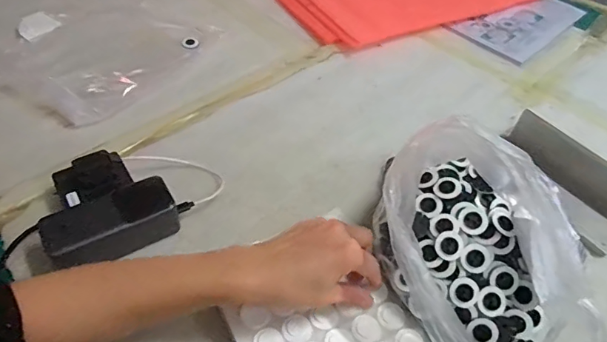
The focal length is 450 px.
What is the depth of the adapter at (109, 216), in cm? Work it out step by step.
Opposite edges: (44, 251), (174, 201)
Real size ≈ 15.0 cm
Size in the image = √((174 - 44)² + (251 - 201)²) = 139 px
Depth = focal length × real size / size in the image = 450 × 15.0 / 139 = 48.6 cm
